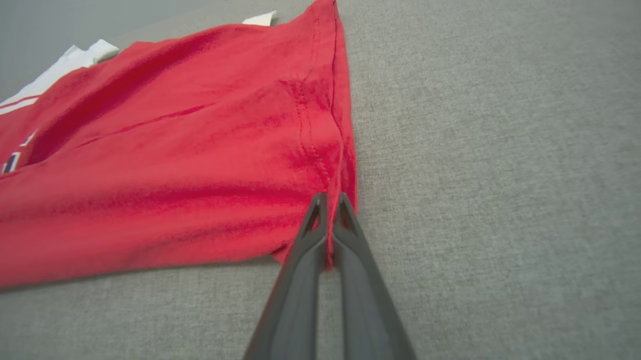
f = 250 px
> If I'm looking through this camera, how far away is the point at (x=209, y=66)?
Approximately 18.5 centimeters.
> Given the point at (x=466, y=337) and the point at (x=50, y=174), return the one farther from the camera.
It would be the point at (x=50, y=174).
> please estimate depth for the point at (x=128, y=341)
10.8 centimeters from the camera.
> Depth to the point at (x=234, y=153), please.
Roughly 13.7 centimeters from the viewpoint.
> Determine the distance from the point at (x=209, y=66) to the point at (x=46, y=259).
15.5 centimeters or so.
